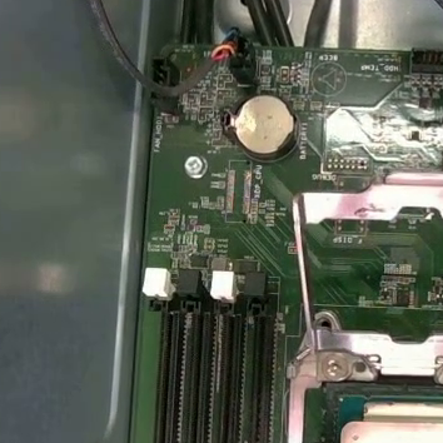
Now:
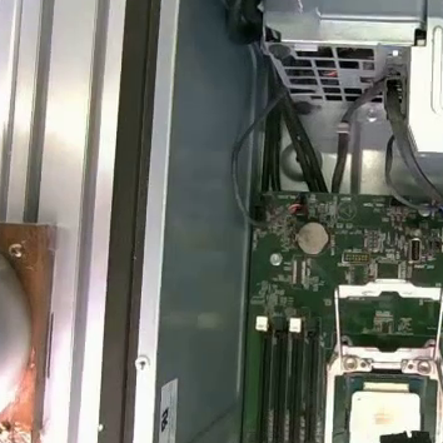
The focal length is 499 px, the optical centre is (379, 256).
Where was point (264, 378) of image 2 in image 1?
[168, 394]
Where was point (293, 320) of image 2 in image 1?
[218, 276]
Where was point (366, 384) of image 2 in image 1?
[368, 407]
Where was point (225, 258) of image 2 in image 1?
[58, 128]
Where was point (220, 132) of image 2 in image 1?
out of view
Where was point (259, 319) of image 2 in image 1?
[151, 274]
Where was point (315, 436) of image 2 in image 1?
out of view
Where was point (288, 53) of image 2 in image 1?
out of view
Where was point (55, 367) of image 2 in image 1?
out of view
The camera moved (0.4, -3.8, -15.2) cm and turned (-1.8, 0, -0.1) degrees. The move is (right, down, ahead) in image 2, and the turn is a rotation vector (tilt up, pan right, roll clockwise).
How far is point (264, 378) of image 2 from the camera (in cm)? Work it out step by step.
Same point in image 1: (168, 394)
Lens distortion: small
Without the rotation = (168, 394) rotated by (1.8, 0, 0.1) degrees = (169, 377)
Disparity in x = 169 - 264 = -95 px
Pixels from centre = 169 - 379 = -210 px
Depth = (focal length * move right - pixels from centre * move ahead) / disparity = (499 * 0.4 - (-210) * (-15.2)) / (-95) = (199.6 - 3192) / (-95) = -2992.4 / (-95) = 31.5 cm
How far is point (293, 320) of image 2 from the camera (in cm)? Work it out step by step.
Same point in image 1: (218, 276)
Lens distortion: small
Without the rotation = (218, 276) rotated by (1.8, 0, 0.1) degrees = (218, 260)
Disparity in x = 218 - 293 = -75 px
Pixels from centre = 218 - 379 = -161 px
Depth = (focal length * move right - pixels from centre * move ahead) / disparity = (499 * 0.4 - (-161) * (-15.2)) / (-75) = (199.6 - 2447.2) / (-75) = -2247.6 / (-75) = 30.0 cm
